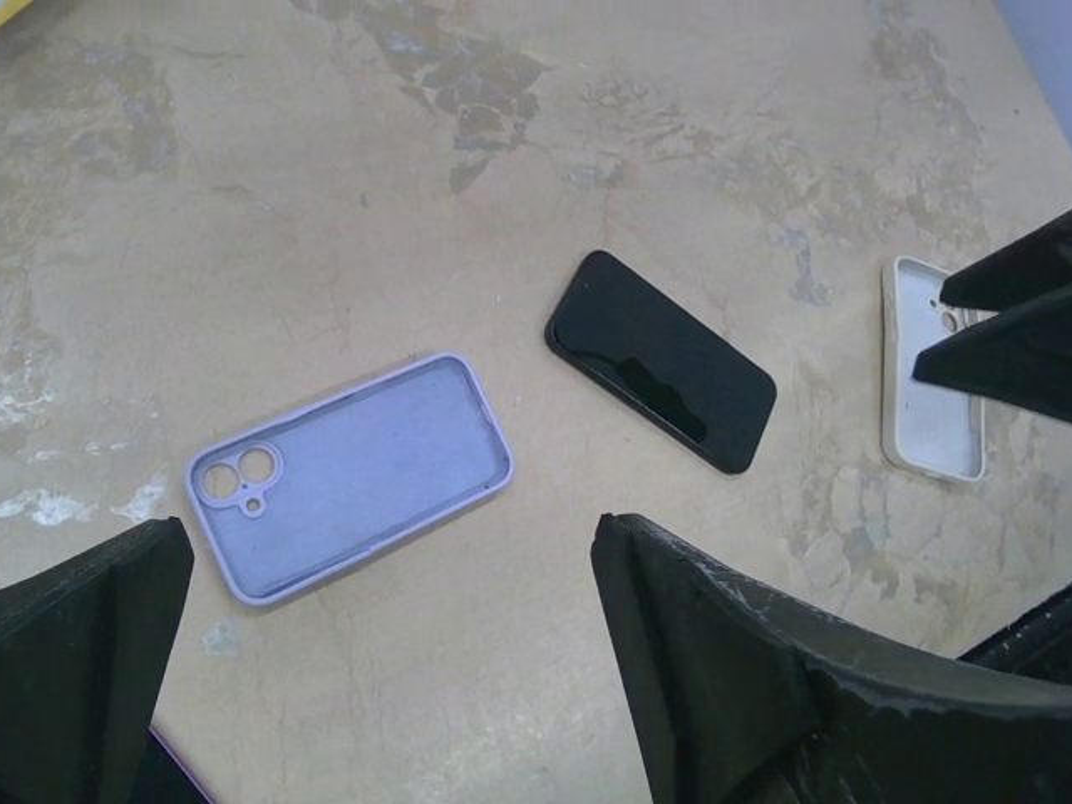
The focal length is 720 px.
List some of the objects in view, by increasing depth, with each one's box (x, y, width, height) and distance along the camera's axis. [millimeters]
- lavender phone case: [184, 353, 329, 253]; 336 mm
- black smartphone: [544, 251, 232, 223]; 409 mm

